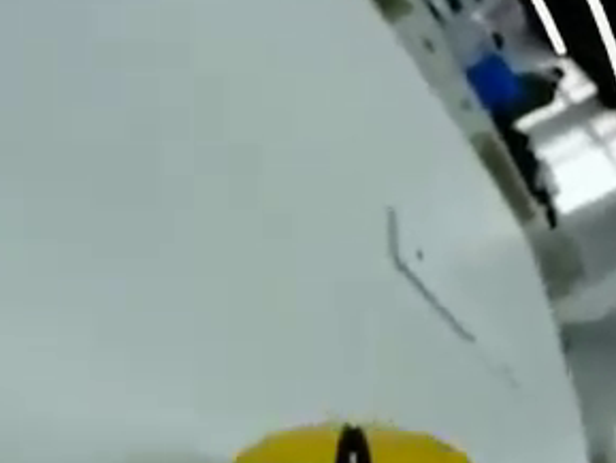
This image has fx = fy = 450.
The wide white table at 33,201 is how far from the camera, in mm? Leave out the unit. 106
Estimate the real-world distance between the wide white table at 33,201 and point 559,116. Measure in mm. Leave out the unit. 6475
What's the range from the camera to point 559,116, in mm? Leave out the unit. 5342
